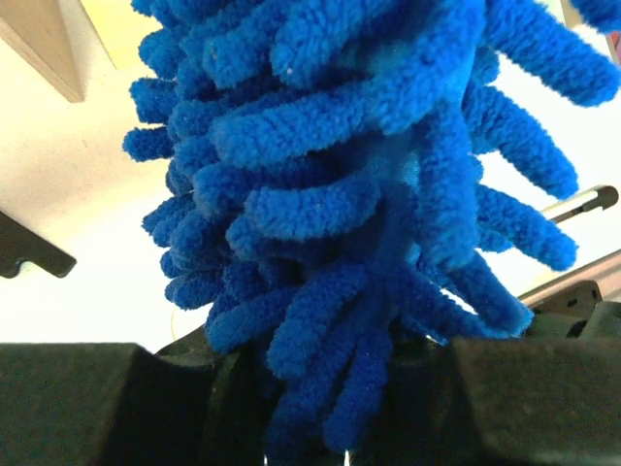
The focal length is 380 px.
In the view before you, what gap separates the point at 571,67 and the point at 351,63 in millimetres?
39

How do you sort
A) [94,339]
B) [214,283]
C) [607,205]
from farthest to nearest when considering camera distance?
[607,205] > [94,339] > [214,283]

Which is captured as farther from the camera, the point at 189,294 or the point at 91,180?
the point at 91,180

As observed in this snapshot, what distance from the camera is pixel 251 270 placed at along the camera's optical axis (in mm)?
91

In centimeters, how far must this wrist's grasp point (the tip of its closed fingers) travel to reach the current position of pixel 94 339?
28.7

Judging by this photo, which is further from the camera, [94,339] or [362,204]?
[94,339]

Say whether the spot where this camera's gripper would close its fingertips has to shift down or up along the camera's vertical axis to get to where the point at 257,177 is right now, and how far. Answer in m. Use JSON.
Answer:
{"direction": "up", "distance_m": 0.029}

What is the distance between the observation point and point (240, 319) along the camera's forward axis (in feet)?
0.27

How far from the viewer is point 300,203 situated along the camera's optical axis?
0.07m

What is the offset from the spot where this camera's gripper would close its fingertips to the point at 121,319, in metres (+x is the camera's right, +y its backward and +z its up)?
(-0.173, -0.200, -0.063)

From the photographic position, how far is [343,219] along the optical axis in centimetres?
7.3

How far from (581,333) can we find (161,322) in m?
0.41

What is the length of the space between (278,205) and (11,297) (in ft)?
1.22

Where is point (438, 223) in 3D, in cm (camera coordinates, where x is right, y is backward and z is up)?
(2.1, -6.4, 0.1)

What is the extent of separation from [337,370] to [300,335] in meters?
0.01

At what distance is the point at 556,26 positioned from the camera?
0.216 feet

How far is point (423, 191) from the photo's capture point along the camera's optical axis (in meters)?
0.07

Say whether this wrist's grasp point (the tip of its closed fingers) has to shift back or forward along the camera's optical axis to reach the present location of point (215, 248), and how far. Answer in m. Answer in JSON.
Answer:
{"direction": "back", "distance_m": 0.056}

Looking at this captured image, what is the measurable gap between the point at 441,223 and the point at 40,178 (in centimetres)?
38.4

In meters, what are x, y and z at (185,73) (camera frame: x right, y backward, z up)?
(-0.029, -0.089, 0.037)

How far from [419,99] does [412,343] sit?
0.05m

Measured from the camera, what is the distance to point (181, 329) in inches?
14.14

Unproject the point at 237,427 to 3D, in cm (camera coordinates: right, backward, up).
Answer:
(-1.3, -6.7, -3.5)

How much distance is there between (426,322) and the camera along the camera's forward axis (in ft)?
0.26

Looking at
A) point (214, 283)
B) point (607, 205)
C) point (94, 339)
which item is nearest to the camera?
point (214, 283)

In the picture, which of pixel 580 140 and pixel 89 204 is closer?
pixel 89 204

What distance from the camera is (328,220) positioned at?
0.07 m
